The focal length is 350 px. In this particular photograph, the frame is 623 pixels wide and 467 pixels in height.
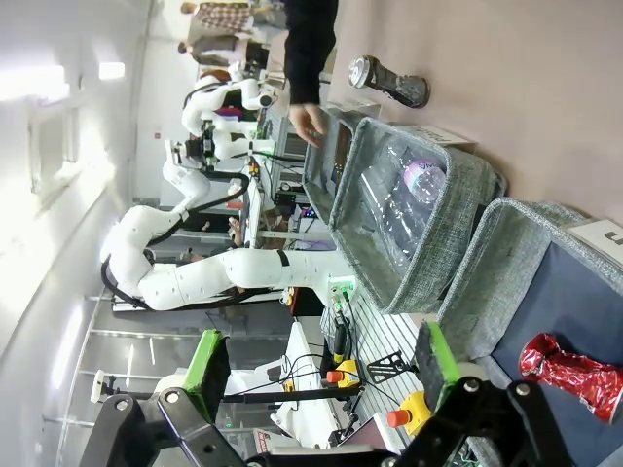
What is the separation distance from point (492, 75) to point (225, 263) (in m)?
0.810

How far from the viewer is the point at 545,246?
12.30 inches

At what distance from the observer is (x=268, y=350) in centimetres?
399.0

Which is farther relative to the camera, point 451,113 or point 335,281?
point 335,281

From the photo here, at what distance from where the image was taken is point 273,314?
14.504 feet

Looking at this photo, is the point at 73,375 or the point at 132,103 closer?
the point at 73,375

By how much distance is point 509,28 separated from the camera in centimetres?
35.2

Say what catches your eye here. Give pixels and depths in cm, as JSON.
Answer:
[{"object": "black can", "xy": [389, 82], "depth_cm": 52.3}, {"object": "red can", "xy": [573, 374], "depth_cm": 22.9}]

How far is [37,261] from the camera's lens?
2.424 metres

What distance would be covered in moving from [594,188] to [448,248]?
18.4 centimetres

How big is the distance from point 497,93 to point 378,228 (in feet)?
1.102

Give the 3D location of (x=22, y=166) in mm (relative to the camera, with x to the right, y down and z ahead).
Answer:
(-2369, -603, 2141)

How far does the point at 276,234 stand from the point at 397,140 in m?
2.330

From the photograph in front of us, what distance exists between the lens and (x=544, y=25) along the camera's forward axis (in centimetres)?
29.7

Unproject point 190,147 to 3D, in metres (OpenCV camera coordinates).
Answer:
(-0.375, -0.287, 1.016)

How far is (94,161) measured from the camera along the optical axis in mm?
3717

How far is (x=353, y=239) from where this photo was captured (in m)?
0.634

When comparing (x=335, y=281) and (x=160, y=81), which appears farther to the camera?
(x=160, y=81)
